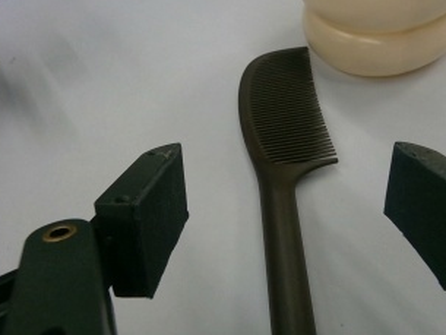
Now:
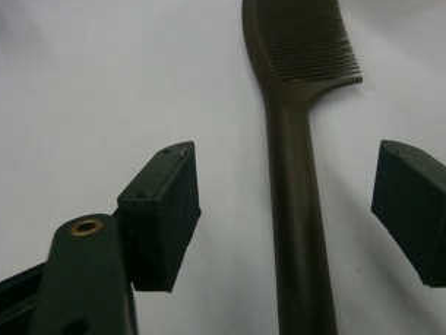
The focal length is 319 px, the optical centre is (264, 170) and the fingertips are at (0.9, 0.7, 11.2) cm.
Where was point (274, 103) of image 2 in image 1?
[265, 181]
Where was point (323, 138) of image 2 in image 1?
[308, 210]
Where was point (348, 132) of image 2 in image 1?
[329, 205]
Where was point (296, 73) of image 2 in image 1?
[283, 156]
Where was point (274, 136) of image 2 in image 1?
[266, 210]
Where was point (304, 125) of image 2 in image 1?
[292, 199]
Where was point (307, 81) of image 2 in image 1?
[292, 163]
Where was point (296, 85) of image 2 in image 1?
[283, 167]
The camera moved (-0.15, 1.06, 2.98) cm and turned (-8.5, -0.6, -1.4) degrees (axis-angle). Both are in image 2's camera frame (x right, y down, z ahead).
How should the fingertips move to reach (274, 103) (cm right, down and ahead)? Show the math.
Match in image 1: (265, 181)
Lens distortion: small
Corrected for the turn = (265, 181) rotated by (8.5, 0.6, 1.4) degrees = (269, 134)
Shift in y = 134 - 103 = 31 px
Pixels from centre = 134 - 170 = -36 px
Depth = (focal length × move down - pixels from centre × move ahead) / shift = (319 × 1.06 - (-36) × 2.98) / 31 = (338.14 - (-107.28)) / 31 = 445.42 / 31 = 14.4 cm
Right of the camera = (x - centre x) × depth / focal length = (274 - 264) × 14.4 / 319 = 0.5 cm
Down from the camera = (y - centre y) × depth / focal length = (103 - 170) × 14.4 / 319 = -3.0 cm
Offset = (right, down, depth) - fingertips = (0.5, -3.0, 14.4) - (0.9, 0.7, 11.2) = (-0.4, -3.7, 3.2) cm
Is that point where the fingertips would close? no
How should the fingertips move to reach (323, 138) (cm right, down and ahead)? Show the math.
Match in image 1: (308, 210)
Lens distortion: small
Corrected for the turn = (308, 210) rotated by (8.5, 0.6, 1.4) degrees = (311, 164)
Shift in y = 164 - 138 = 26 px
Pixels from centre = 164 - 170 = -6 px
Depth = (focal length × move down - pixels from centre × move ahead) / shift = (319 × 1.06 - (-6) × 2.98) / 26 = (338.14 - (-17.88)) / 26 = 356.02 / 26 = 13.7 cm
Right of the camera = (x - centre x) × depth / focal length = (323 - 264) × 13.7 / 319 = 2.5 cm
Down from the camera = (y - centre y) × depth / focal length = (138 - 170) × 13.7 / 319 = -1.4 cm
Offset = (right, down, depth) - fingertips = (2.5, -1.4, 13.7) - (0.9, 0.7, 11.2) = (1.6, -2.1, 2.5) cm
Is that point where the fingertips would close? no
